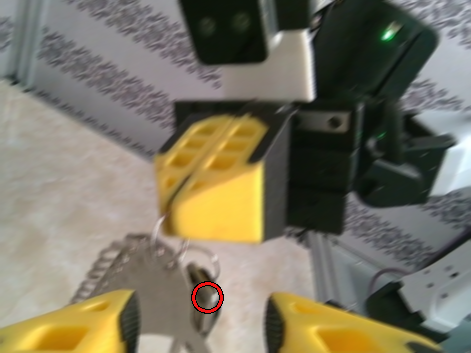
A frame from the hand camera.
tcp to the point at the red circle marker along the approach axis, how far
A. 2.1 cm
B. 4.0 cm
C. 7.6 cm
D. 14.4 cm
A

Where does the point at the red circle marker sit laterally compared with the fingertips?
0.2 cm right

